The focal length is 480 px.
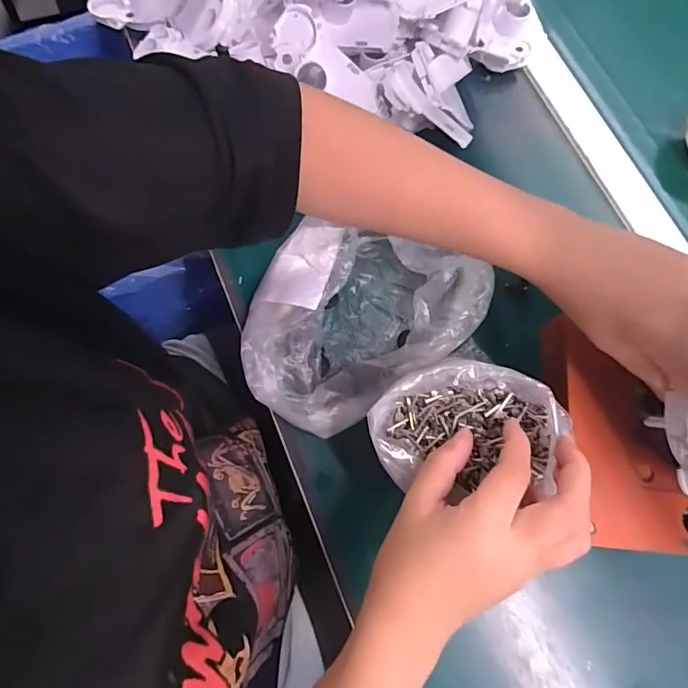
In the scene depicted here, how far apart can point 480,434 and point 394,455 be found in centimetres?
5.6

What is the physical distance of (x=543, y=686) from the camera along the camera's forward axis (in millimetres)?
335

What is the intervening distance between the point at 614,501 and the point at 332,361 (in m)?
0.217

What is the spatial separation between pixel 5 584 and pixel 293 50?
38.1cm

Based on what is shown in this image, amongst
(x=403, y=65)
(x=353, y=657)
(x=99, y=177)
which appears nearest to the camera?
(x=99, y=177)

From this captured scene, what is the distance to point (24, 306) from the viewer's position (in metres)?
0.203

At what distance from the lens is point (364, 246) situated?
40.8 cm

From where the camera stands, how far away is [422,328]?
0.371 m

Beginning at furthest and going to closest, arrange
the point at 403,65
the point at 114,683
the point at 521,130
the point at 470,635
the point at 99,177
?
the point at 521,130, the point at 403,65, the point at 470,635, the point at 99,177, the point at 114,683

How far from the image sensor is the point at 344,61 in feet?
1.243

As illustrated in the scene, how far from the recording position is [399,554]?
25.7 cm

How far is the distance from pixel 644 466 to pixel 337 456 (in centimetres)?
20.6

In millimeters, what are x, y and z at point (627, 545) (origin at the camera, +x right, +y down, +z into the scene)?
(172, 121, 291)

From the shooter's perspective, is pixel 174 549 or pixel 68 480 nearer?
pixel 68 480

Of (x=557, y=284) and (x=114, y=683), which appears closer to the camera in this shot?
(x=114, y=683)

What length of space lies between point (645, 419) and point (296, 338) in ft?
0.811

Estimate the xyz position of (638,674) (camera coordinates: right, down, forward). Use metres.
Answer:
(0.204, 0.227, 0.337)

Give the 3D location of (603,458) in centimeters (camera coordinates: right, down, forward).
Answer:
(16.8, 7.3, 30.8)

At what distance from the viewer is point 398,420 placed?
30.3 cm

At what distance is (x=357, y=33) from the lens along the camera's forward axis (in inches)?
16.49

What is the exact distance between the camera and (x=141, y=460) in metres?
0.232

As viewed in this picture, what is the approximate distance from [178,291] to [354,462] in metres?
0.398

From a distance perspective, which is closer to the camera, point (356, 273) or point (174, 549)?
point (174, 549)
